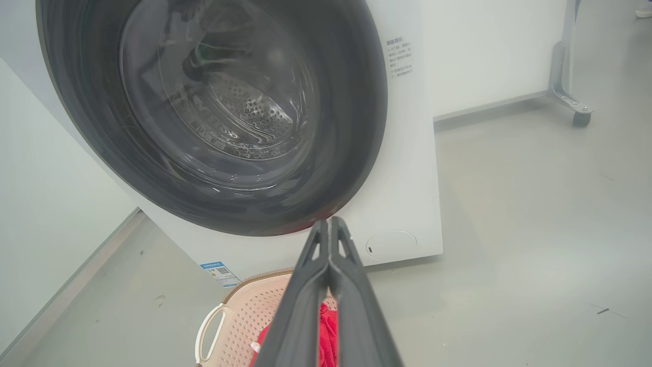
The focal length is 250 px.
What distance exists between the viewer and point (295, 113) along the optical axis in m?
0.418

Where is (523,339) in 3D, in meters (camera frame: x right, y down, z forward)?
(0.326, 0.224, 0.399)

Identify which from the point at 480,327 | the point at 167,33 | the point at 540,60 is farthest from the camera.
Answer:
the point at 540,60

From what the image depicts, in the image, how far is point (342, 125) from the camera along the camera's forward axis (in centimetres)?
35.9

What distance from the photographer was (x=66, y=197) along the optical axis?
920mm

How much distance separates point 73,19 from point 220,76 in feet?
0.578

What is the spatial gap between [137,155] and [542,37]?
42.92 inches

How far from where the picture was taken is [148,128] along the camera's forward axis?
15.93 inches

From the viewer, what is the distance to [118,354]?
0.659 metres

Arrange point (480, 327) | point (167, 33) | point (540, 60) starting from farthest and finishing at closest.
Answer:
1. point (540, 60)
2. point (480, 327)
3. point (167, 33)

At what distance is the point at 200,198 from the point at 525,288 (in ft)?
2.036

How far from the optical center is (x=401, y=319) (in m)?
0.530

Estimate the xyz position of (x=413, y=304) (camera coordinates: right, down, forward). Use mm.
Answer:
(189, 217, 538)

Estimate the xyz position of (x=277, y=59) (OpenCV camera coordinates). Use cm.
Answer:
(-7.1, -21.0, 36.8)

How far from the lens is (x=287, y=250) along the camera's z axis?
54.9 centimetres

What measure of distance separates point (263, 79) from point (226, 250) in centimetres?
37.4

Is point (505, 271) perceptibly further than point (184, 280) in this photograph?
No

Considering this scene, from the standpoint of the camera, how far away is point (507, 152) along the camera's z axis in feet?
2.326

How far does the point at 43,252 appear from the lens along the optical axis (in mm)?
857

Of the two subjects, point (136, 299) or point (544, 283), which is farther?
point (136, 299)

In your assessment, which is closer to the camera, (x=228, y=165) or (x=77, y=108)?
(x=77, y=108)

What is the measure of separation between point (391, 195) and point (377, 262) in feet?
0.687

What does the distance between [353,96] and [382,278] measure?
458mm
